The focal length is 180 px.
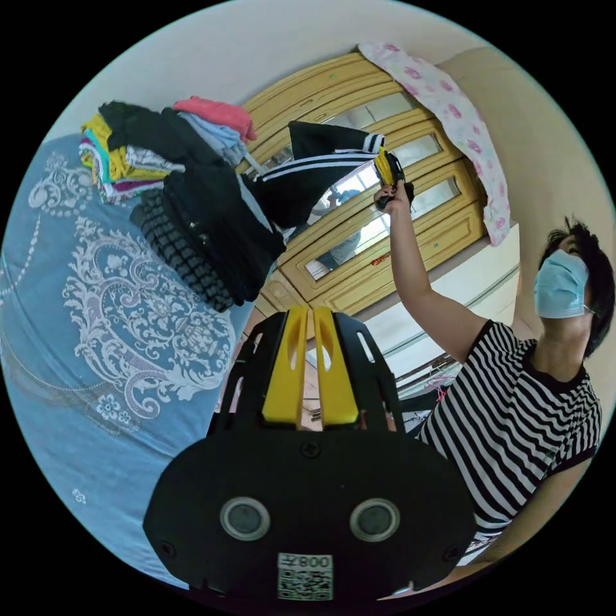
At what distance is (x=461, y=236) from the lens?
1408 mm

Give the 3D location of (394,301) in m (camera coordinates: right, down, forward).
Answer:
(0.913, -0.150, 1.886)

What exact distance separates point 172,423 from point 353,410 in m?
0.454

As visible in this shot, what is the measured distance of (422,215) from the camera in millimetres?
1394

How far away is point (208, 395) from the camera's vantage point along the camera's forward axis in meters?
0.409

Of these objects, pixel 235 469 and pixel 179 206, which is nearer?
pixel 235 469

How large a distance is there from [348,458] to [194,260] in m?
0.615

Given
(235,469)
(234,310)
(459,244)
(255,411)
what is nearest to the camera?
(235,469)

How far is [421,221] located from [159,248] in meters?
1.945

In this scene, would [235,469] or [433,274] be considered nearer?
[235,469]

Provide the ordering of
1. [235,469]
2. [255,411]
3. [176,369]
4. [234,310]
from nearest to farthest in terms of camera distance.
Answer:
[235,469] < [255,411] < [176,369] < [234,310]

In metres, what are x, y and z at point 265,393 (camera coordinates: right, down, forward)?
(-0.019, 0.032, 0.069)

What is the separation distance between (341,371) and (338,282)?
1811mm

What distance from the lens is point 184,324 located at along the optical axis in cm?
43.9

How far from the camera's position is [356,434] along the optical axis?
0.051 m

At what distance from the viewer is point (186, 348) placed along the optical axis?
1.358ft

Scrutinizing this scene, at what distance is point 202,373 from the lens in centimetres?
42.5

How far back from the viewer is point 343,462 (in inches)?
1.71

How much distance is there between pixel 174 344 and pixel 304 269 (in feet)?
4.935

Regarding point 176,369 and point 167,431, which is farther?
point 176,369

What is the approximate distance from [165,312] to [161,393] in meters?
0.218

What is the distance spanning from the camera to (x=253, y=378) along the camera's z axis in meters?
0.074

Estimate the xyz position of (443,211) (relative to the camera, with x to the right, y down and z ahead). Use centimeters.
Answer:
(126.9, -100.0, 130.5)
